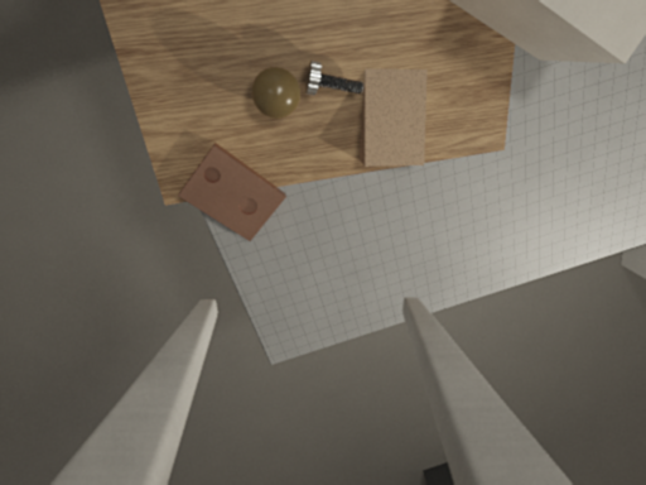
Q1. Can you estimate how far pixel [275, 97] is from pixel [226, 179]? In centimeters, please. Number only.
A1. 10

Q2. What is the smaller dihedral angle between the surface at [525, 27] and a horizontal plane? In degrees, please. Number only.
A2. 90

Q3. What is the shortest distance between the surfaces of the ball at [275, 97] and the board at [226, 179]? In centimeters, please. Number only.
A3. 5

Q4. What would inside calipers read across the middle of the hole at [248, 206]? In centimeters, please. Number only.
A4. 2

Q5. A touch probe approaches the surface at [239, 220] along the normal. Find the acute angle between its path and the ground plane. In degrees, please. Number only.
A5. 89

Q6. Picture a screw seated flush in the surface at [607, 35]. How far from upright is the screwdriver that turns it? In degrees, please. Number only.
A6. 0

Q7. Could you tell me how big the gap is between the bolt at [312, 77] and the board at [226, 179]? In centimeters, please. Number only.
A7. 9

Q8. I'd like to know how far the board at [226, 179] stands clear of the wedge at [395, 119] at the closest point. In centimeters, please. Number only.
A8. 8

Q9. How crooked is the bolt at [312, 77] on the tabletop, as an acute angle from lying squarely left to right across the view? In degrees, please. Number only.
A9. 11

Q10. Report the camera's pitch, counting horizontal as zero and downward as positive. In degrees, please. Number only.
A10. 62

